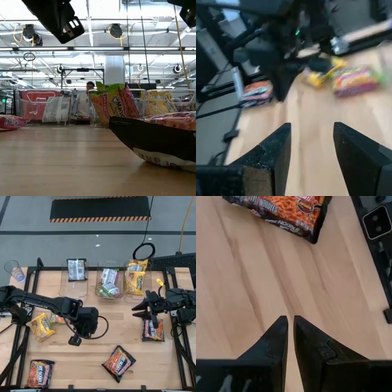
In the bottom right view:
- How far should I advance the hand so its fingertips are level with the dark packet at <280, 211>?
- Roughly 165 mm ahead of the tips.
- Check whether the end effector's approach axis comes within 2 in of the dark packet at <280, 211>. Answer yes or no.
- No
